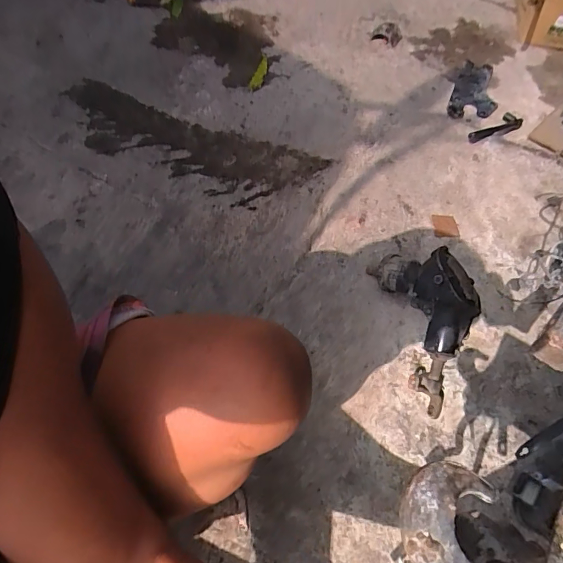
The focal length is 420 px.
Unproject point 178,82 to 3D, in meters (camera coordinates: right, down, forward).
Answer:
(-0.260, -0.501, 1.062)

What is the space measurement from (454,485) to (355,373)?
1.521 feet

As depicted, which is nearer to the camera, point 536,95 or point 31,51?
point 31,51

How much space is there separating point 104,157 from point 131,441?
2.553 feet

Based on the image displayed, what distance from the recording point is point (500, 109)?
110.9 centimetres

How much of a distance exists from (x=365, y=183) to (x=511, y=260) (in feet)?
1.05

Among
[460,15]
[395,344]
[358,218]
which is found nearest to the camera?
[395,344]

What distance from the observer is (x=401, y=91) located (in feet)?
3.76

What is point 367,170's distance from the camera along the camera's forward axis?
889mm

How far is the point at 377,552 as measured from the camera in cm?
55.9

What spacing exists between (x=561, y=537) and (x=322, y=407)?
1.653 ft

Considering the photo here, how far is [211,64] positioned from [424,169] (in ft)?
1.98

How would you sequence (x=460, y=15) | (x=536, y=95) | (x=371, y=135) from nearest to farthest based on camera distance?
(x=371, y=135) → (x=536, y=95) → (x=460, y=15)

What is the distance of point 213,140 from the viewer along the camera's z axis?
970 mm

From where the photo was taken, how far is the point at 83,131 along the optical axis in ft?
3.06

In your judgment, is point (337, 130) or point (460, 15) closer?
point (337, 130)

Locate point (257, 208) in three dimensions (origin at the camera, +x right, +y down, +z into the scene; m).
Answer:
(-0.050, -0.151, 0.873)

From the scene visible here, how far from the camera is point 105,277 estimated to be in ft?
2.55

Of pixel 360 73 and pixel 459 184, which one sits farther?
pixel 360 73

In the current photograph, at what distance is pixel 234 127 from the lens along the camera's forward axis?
0.99m

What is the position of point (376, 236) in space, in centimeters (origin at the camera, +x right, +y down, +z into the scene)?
(18.2, -8.6, 81.2)

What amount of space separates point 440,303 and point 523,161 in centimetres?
57.3

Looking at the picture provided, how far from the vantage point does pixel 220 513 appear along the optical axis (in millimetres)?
589
